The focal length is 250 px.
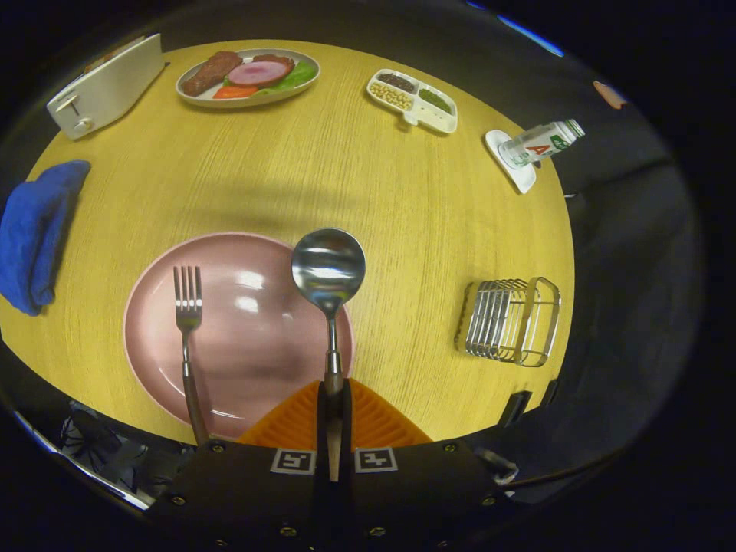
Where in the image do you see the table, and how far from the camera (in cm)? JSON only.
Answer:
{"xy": [315, 175], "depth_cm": 25.3}

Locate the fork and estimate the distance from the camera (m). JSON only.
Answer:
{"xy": [188, 322], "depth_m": 0.177}

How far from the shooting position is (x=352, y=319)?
25.0 centimetres

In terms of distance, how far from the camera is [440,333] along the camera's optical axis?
0.292 m

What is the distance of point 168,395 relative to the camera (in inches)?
6.00

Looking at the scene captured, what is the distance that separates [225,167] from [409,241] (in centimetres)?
22.9

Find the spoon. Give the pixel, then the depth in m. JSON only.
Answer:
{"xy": [329, 269], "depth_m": 0.136}

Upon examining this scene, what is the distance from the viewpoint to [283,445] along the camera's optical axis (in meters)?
0.069

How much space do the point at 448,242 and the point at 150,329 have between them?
0.349 m

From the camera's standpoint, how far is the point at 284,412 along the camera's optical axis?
0.313ft

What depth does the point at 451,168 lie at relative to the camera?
335 millimetres

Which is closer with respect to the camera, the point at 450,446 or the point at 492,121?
the point at 450,446

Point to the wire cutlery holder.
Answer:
(511, 320)

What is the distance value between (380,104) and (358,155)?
0.144 meters

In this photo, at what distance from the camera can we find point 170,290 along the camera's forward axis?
0.171m

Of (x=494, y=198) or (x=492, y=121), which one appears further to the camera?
(x=492, y=121)

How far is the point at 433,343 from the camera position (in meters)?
0.287

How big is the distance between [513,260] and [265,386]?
1.324 ft

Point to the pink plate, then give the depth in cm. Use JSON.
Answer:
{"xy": [239, 337], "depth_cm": 19.8}

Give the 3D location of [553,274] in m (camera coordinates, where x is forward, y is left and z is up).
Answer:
(0.434, -0.404, 0.010)

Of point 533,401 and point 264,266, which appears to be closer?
point 264,266

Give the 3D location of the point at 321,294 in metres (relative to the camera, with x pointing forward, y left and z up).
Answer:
(0.135, 0.025, -0.012)
